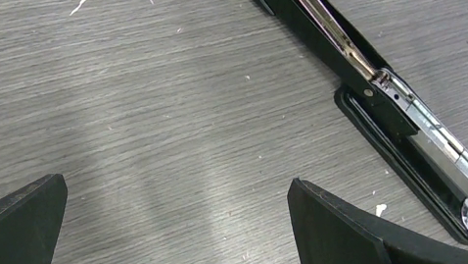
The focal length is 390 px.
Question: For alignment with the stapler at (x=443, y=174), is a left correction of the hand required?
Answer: nope

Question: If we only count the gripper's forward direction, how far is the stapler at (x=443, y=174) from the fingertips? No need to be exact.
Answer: 6 cm

